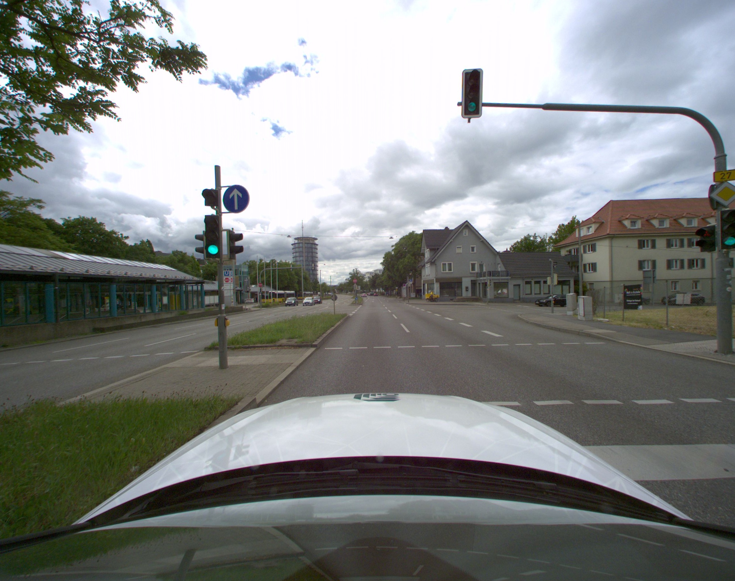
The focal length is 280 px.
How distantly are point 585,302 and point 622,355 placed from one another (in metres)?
7.64

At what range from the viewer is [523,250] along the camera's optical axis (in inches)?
1919

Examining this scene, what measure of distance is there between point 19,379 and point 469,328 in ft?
43.0

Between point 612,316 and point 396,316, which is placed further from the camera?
point 396,316

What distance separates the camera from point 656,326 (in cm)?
984

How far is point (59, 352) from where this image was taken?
30.7 feet

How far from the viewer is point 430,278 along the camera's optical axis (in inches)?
1784

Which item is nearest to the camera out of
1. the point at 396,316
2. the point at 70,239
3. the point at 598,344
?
the point at 598,344

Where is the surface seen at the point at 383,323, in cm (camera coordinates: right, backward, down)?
(53, -1385, 174)

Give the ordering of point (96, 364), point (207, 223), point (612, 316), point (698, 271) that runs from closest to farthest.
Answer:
point (207, 223) < point (96, 364) < point (612, 316) < point (698, 271)

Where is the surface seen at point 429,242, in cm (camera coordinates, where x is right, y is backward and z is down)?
(938, -4510, -755)

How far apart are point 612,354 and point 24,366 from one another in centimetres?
1476

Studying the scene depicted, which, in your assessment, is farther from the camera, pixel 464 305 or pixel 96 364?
pixel 464 305

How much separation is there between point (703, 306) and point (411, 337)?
1850 cm

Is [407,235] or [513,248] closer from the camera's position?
[513,248]

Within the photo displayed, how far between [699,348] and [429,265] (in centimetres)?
3940

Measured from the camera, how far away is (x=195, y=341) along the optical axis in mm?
10201

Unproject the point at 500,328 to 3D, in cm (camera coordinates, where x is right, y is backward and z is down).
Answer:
(545, -1173, 166)

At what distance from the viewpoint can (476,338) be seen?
9231 mm

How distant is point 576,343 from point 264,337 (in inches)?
365

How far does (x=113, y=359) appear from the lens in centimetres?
755

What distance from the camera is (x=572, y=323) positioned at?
1166 cm

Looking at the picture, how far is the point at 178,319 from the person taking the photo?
21.0m
